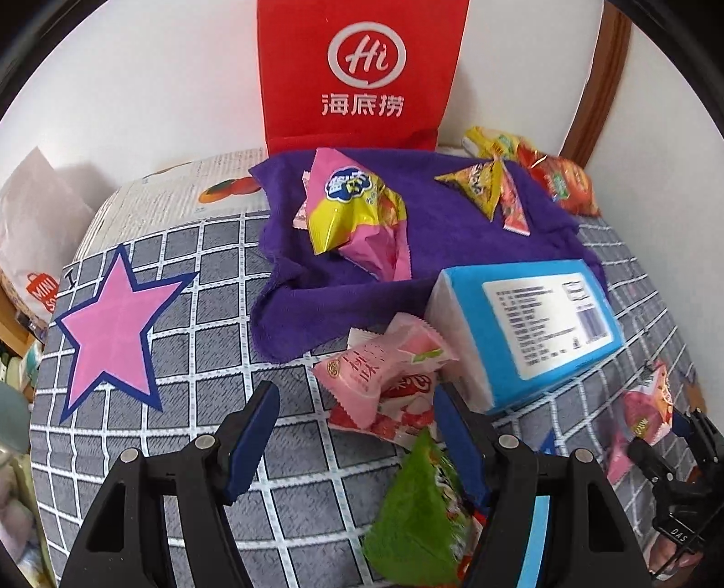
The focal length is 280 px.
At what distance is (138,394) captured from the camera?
0.145 meters

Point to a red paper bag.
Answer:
(361, 70)

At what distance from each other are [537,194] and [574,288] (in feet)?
0.669

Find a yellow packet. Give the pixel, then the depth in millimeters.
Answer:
(480,184), 278 millimeters

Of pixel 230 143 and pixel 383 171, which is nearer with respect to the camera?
pixel 383 171

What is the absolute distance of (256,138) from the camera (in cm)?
36.1

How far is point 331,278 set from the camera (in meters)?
0.214

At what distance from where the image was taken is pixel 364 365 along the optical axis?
13.2 cm

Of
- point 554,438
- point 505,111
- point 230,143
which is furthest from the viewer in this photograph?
point 505,111

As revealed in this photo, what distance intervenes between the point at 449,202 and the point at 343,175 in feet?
0.508

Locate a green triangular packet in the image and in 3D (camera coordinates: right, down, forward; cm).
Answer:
(421, 512), at (2.8, 9.9, 9.7)

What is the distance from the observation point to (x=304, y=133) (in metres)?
0.287

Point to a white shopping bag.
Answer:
(33, 234)

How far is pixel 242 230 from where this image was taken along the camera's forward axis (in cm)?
24.5

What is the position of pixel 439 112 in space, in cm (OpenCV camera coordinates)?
(9.9, -23.4, 29.4)

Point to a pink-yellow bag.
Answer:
[357,207]

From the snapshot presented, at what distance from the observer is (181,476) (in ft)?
0.165

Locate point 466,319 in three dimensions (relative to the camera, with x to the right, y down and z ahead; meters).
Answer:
(0.057, 0.014, 0.145)

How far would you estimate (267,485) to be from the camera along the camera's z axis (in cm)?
12.7

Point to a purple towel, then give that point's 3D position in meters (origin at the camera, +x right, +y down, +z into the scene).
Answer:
[452,234], at (0.091, -0.061, 0.268)

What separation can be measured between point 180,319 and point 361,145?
0.279m

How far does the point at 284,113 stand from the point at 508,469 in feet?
1.135

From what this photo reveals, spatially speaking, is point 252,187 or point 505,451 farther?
point 252,187
